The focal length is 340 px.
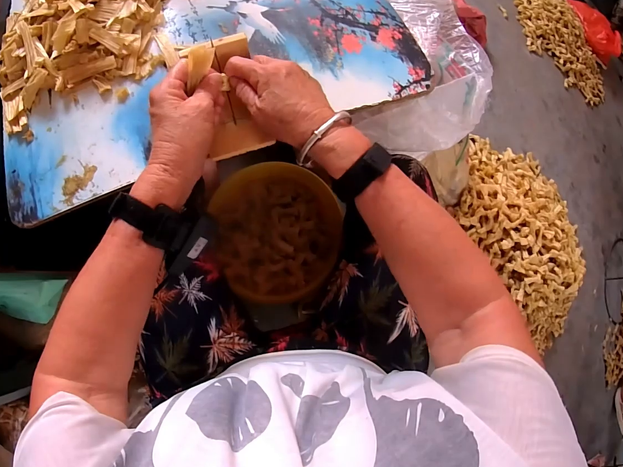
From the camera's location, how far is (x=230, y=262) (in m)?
0.641

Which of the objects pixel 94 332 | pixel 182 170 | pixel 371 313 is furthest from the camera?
pixel 371 313

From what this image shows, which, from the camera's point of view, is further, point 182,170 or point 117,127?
point 117,127

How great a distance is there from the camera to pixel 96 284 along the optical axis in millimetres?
232

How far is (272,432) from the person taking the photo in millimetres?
216

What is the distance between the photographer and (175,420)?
0.229 metres

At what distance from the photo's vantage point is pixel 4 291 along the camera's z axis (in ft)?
1.453

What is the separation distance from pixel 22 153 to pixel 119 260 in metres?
0.273

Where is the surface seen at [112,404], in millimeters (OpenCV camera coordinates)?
(-167, 154, 236)

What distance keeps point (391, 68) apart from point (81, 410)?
1.610 ft

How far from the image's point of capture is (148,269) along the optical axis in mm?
270

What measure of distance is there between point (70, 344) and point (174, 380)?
0.624 ft

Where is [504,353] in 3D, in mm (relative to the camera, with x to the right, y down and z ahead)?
(149, 85, 215)

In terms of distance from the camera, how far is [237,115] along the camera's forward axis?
0.349m

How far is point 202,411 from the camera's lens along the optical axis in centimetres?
23.8

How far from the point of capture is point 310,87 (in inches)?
12.05

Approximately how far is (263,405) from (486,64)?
69.1 centimetres

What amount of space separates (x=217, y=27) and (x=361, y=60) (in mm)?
189

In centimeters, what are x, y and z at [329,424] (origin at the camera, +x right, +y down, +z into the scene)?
(2.1, 14.6, 23.6)

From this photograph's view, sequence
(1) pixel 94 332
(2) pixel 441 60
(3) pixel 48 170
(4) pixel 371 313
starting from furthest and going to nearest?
(2) pixel 441 60
(4) pixel 371 313
(3) pixel 48 170
(1) pixel 94 332

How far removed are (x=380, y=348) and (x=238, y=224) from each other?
14.44 inches

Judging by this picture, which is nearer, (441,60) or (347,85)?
(347,85)

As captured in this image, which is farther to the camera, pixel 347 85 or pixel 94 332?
pixel 347 85
